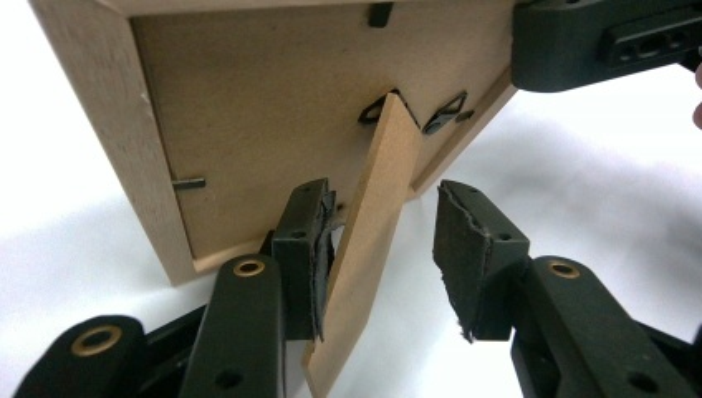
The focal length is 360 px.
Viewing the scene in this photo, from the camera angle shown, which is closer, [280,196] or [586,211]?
[280,196]

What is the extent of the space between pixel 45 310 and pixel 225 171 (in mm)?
92

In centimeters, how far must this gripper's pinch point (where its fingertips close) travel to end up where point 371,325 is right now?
5.1

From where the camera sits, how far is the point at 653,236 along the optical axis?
207 mm

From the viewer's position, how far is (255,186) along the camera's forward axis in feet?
0.337

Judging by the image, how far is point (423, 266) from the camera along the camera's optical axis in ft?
0.532

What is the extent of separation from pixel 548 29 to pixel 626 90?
301mm

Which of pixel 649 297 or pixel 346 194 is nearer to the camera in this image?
pixel 346 194

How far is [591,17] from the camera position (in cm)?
8.2

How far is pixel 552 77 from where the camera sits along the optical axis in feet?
0.293

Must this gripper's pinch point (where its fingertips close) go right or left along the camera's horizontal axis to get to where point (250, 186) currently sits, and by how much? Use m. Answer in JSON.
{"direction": "left", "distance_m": 0.038}

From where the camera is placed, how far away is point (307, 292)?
0.068 m

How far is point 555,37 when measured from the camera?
8.4 centimetres

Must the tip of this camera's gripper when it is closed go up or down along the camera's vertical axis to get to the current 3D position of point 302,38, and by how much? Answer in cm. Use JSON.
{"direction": "up", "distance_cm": 3.6}

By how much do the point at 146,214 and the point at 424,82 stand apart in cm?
8.2

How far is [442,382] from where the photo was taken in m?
0.134

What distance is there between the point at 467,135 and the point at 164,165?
0.391ft

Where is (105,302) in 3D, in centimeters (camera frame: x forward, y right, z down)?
(12.6, -8.7, 3.7)

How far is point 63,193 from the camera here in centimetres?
14.7

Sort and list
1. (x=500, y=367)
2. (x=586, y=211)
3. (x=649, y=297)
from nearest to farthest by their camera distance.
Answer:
(x=500, y=367), (x=649, y=297), (x=586, y=211)

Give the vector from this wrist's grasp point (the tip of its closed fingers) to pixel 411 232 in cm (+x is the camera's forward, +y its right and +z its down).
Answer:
(5.8, 1.9, 0.9)

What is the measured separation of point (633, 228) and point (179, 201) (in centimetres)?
23.9

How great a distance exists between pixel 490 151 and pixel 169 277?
0.185 meters

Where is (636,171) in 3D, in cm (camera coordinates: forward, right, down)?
(24.1, 19.3, -1.9)

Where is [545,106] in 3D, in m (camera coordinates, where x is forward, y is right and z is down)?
(0.264, 0.144, -0.068)

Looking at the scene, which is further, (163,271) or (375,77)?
(163,271)

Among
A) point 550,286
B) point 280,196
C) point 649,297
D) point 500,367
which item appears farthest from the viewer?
point 649,297
